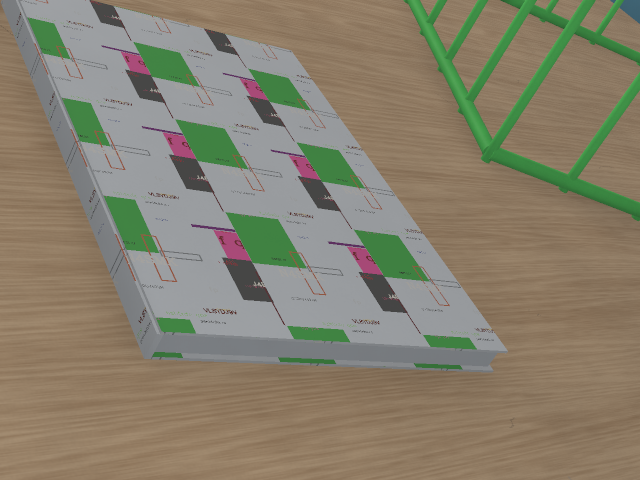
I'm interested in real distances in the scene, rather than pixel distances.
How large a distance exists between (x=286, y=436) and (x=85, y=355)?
0.060m

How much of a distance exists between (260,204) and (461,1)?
43.7 cm

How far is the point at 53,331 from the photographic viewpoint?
28.6 cm

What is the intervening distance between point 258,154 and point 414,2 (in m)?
0.309

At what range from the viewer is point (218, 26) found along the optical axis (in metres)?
0.510

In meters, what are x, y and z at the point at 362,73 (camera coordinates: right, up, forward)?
(0.022, 0.086, 0.551)

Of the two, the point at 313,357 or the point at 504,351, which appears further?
the point at 504,351

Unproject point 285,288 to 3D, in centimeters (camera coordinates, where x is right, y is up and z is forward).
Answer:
(-1.1, -1.5, 33.5)

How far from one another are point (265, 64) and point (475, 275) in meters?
0.134

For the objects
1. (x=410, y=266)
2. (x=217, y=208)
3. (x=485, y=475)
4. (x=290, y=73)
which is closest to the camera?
(x=485, y=475)

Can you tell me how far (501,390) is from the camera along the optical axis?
36.8 centimetres

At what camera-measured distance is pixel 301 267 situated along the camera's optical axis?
350 mm

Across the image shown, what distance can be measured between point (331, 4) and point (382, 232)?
0.259m

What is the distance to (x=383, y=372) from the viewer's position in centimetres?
34.3

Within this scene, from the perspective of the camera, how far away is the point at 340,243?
37.5cm

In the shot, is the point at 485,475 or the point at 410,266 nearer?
the point at 485,475

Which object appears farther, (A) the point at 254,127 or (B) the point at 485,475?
(A) the point at 254,127

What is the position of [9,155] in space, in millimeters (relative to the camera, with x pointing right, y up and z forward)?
(-100, 27, 342)

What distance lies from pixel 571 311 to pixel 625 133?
0.916ft

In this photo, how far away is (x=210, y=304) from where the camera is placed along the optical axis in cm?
31.0

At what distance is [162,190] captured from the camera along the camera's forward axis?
1.140ft

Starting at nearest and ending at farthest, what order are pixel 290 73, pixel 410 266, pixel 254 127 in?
pixel 410 266, pixel 254 127, pixel 290 73

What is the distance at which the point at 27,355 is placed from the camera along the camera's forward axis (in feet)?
0.899
